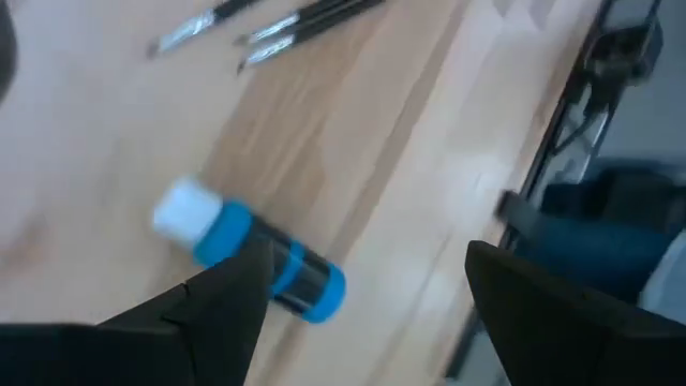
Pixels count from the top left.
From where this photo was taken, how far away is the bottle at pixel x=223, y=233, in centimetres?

The camera is 15.0 cm from the bottle at pixel x=223, y=233.

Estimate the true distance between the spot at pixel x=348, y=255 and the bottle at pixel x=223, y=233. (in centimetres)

It's about 9.1 cm.

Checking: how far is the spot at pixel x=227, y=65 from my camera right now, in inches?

Roughly 6.9 in from the viewpoint.

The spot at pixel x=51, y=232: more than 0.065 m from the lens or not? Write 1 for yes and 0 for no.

1

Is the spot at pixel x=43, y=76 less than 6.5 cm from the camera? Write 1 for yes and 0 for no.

0

